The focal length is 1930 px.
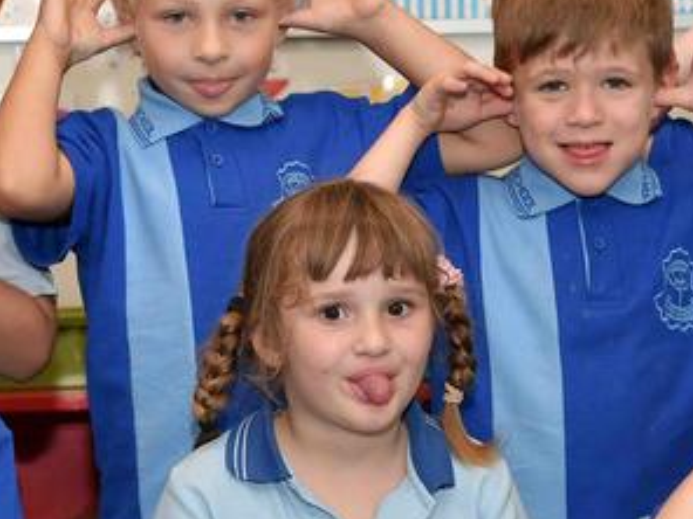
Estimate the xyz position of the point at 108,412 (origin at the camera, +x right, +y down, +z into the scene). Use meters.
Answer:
(-0.32, 0.21, 2.65)

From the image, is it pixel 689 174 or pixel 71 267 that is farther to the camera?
pixel 71 267

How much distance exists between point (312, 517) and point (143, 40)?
76 centimetres

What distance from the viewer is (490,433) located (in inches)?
102

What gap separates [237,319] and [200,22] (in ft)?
1.53

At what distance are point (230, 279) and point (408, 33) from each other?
1.53 feet

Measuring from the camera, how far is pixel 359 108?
9.07ft

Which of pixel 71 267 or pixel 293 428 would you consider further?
pixel 71 267

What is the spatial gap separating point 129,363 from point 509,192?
0.57m

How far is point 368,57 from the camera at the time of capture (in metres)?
3.97

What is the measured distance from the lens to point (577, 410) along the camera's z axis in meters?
2.57

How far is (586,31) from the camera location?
261 centimetres

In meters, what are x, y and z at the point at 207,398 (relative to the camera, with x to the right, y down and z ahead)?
(-0.17, 0.17, 2.34)

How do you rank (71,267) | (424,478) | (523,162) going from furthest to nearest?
(71,267), (523,162), (424,478)

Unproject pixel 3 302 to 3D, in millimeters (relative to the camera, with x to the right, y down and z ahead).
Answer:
(-450, 57, 2545)

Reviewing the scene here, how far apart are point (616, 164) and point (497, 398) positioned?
354mm

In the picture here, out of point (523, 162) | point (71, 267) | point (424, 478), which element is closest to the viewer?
point (424, 478)

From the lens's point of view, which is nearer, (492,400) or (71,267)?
(492,400)

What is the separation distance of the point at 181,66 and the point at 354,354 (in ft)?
1.85

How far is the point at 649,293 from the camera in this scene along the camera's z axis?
8.54 ft

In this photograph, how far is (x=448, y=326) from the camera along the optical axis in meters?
2.38

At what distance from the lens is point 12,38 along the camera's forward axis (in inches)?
153

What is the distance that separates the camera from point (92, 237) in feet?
8.68
